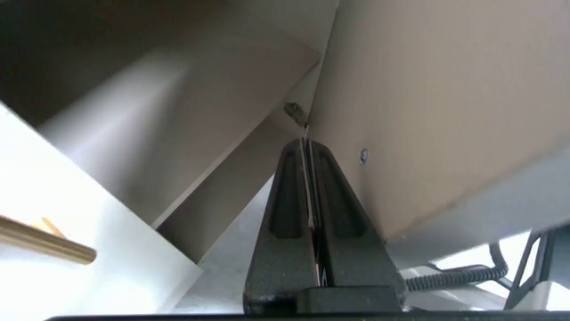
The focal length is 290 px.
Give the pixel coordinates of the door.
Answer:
[445, 98]

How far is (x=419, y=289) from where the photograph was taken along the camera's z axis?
0.52 metres

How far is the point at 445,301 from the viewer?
1.719 ft

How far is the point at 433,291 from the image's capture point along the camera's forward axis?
523 mm

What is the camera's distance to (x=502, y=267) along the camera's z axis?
55.3 centimetres

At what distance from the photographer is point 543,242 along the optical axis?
0.35m

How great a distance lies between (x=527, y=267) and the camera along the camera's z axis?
36.0 centimetres

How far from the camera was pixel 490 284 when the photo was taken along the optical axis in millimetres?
542
